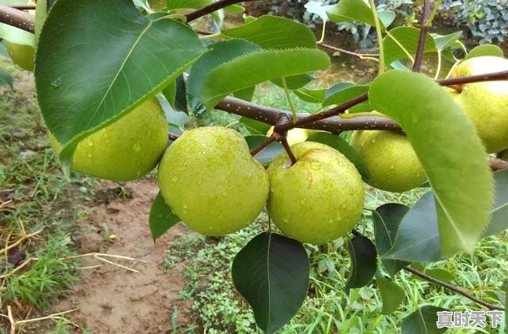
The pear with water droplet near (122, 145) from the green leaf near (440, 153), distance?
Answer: 22.2 centimetres
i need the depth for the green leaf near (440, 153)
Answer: 41.2 centimetres
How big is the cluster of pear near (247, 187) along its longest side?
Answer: 15.0 centimetres
